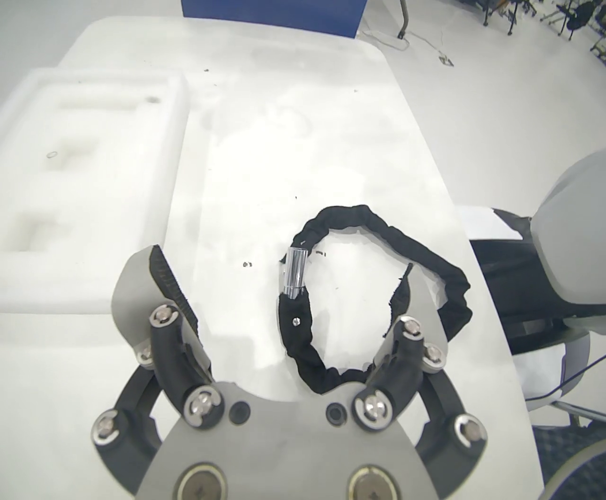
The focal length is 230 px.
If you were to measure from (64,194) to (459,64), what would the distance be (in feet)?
9.563

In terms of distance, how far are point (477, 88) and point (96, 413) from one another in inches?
110.17

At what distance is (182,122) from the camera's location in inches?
11.43

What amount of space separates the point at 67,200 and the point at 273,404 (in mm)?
269

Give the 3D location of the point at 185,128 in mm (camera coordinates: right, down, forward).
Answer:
(-142, -172, 302)

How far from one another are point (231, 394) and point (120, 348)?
7.17 inches

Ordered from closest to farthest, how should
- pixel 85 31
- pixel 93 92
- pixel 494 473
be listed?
pixel 494 473
pixel 93 92
pixel 85 31

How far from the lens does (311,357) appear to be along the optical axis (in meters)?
0.188

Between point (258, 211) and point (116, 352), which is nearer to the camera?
point (116, 352)

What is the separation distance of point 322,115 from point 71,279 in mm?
379

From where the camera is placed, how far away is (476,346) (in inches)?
9.24

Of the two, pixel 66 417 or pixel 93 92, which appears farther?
pixel 93 92

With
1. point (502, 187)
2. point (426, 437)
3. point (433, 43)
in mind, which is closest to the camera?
point (426, 437)

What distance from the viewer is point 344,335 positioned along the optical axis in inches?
8.64

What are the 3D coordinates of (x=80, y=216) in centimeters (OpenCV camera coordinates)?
(-19.2, -3.4, 19.8)

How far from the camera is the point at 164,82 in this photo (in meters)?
0.284

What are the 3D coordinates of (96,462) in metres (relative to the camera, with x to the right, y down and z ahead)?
(-0.145, 0.156, 0.150)

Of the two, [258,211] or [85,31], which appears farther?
[85,31]

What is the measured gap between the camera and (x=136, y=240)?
0.190 m

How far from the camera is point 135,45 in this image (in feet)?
1.187

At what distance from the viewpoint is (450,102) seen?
1.590 meters

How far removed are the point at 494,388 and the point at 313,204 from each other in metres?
0.279

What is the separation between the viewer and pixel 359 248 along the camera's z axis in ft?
0.865
